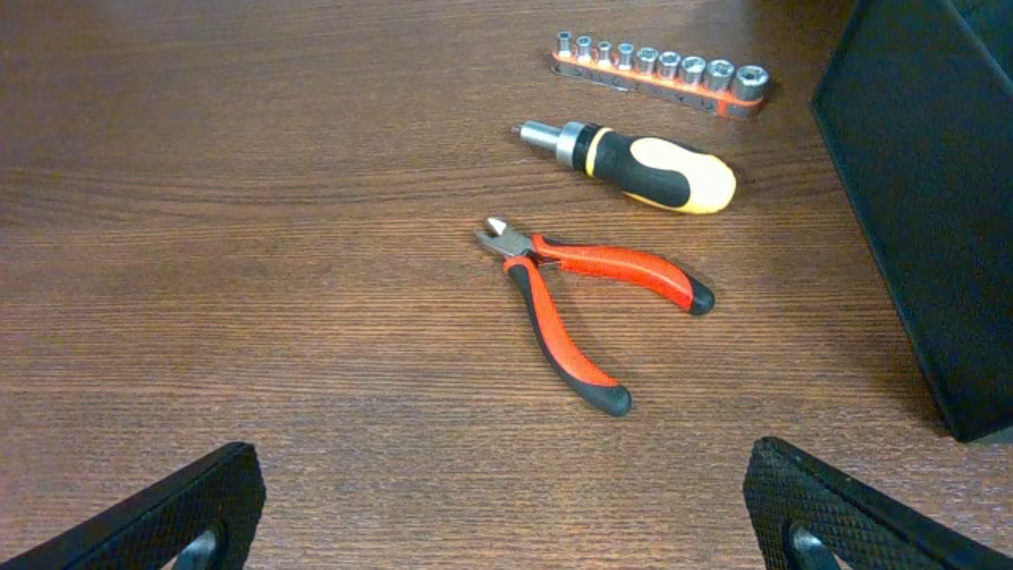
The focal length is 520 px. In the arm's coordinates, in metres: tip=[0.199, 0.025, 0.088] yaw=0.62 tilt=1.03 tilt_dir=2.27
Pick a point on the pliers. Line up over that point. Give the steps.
Pliers: at (630, 266)
Spot straight below the gripper: (538, 537)
Gap right in the picture ≈ 0.043 m
Gap up in the picture ≈ 0.103 m
Picture right, in the arm's axes = (cos(yaw), sin(yaw)) = (cos(0.62), sin(0.62)) = (0.814, 0.581)
Picture up, in the arm's axes = (-sin(yaw), cos(yaw)) = (-0.581, 0.814)
Move = gap right * picture right + gap up * picture up = 0.043 * (0.814, 0.581) + 0.103 * (-0.581, 0.814) = (-0.025, 0.109) m
New position = tip + move = (0.199, 0.025) + (-0.025, 0.109) = (0.174, 0.134) m
Length of the move = sqrt((-0.025)^2 + 0.109^2) = 0.112 m
Lined up already (within 0.02 m)? 0.112 >= 0.02, so no
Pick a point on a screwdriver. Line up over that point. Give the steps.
Screwdriver: at (673, 176)
Spot straight below the gripper: (538, 537)
Gap right in the picture ≈ 0.064 m
Gap up in the picture ≈ 0.140 m
Picture right, in the arm's axes = (cos(yaw), sin(yaw)) = (cos(0.62), sin(0.62)) = (0.814, 0.581)
Picture up, in the arm's axes = (-sin(yaw), cos(yaw)) = (-0.581, 0.814)
Move = gap right * picture right + gap up * picture up = 0.064 * (0.814, 0.581) + 0.140 * (-0.581, 0.814) = (-0.029, 0.151) m
New position = tip + move = (0.199, 0.025) + (-0.029, 0.151) = (0.170, 0.176) m
Length of the move = sqrt((-0.029)^2 + 0.151^2) = 0.154 m
Lined up already (within 0.02 m)? 0.154 >= 0.02, so no
